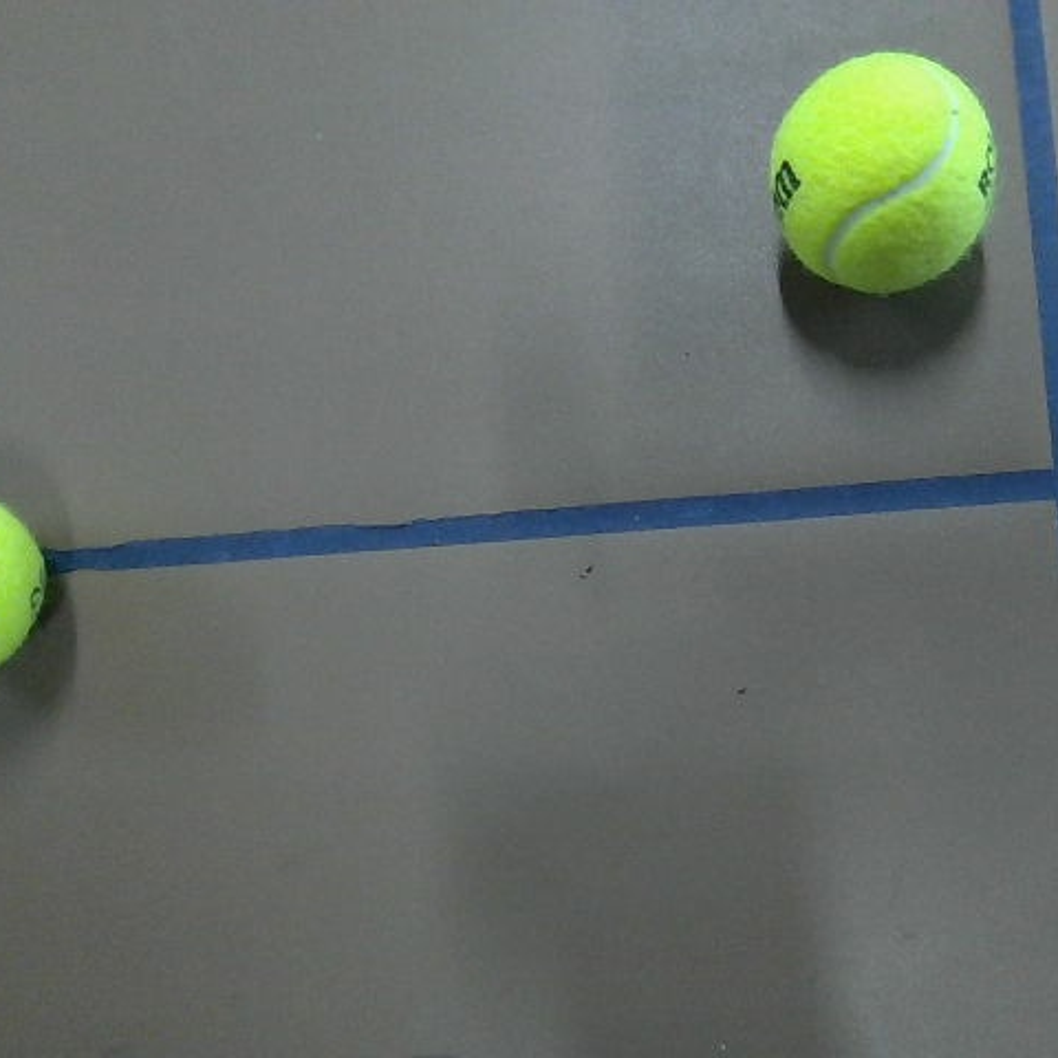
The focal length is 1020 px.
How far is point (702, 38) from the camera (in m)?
0.356
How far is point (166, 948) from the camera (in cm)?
35.4
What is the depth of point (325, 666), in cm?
35.5
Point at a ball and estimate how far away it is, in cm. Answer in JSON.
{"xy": [884, 148], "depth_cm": 27.8}
